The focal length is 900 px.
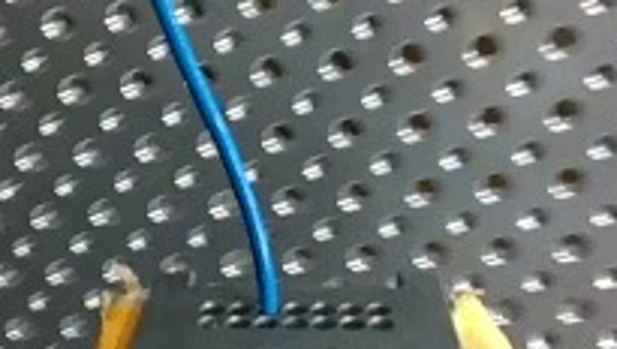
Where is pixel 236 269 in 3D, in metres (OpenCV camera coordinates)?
(-0.023, 0.030, 0.284)

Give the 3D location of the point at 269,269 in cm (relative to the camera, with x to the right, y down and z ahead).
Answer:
(-0.6, 1.4, 12.9)

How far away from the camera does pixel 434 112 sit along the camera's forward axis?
257mm

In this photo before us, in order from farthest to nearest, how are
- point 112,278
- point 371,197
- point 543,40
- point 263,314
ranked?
point 112,278 > point 371,197 > point 543,40 > point 263,314

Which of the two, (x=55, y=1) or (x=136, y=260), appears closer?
(x=55, y=1)

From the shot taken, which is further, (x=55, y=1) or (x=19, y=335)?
(x=19, y=335)

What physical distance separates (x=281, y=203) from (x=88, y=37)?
0.07m

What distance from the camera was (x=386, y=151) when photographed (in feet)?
0.86

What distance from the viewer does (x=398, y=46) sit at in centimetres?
25.3

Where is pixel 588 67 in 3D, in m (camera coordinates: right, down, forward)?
(0.075, -0.029, 0.247)

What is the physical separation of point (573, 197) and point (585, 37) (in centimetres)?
4.5

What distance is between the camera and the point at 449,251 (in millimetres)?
271

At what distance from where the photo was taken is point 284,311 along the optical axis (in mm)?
127

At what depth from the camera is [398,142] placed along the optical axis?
0.26 m

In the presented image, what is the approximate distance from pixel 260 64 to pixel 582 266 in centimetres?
11.1

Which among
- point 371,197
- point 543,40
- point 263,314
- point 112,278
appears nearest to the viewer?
point 263,314

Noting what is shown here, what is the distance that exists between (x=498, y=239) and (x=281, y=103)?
0.07 m

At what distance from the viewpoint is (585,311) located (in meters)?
0.27

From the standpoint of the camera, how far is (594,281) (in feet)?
0.88

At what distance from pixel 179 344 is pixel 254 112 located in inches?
6.00

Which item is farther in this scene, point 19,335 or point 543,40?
point 19,335

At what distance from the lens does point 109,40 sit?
10.39 inches

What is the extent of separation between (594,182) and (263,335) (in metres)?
0.16
